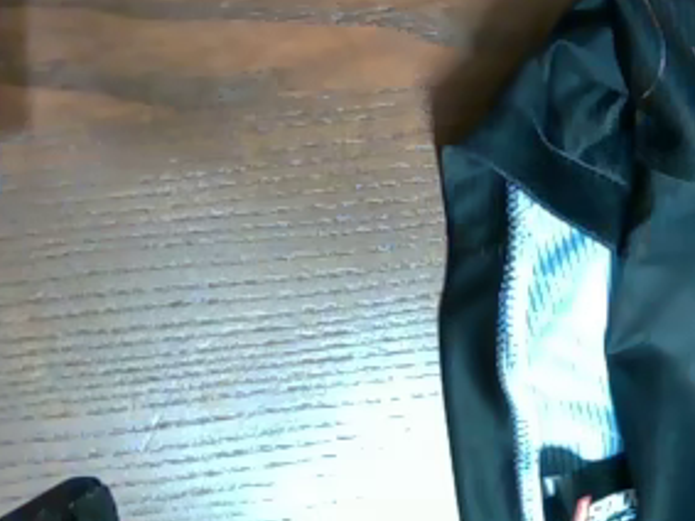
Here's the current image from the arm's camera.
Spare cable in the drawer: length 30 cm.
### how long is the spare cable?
30 cm

### depth from camera for the spot at pixel 551,315
A rough figure will do.
Roughly 20 centimeters

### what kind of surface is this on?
brown wood-grain surface

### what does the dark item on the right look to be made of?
It looks like a smooth woven fabric.

### How far is the small neck label at 590,514 from me, looking through this camera? A rough figure will do.
Roughly 21 centimeters

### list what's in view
A dark garment with a shiny pale lining and a label, a wood-grain surface, and a bit of a black object at the bottom left edge.

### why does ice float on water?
Ice is less dense than liquid water, so it floats.

